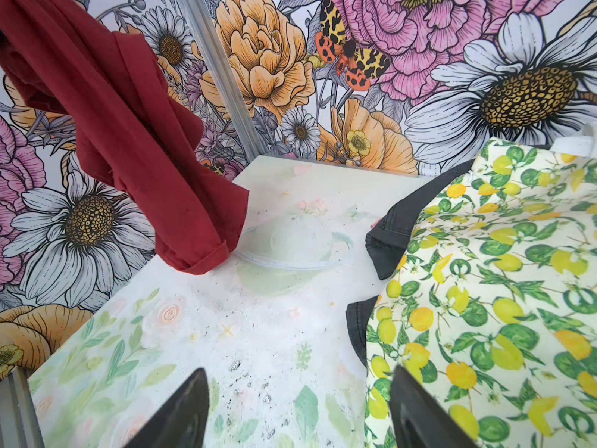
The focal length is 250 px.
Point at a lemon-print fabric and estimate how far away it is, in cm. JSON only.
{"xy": [518, 316], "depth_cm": 20.2}
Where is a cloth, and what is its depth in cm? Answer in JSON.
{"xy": [80, 70], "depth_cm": 26.2}
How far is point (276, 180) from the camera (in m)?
0.657
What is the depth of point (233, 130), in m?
0.745
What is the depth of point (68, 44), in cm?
25.3
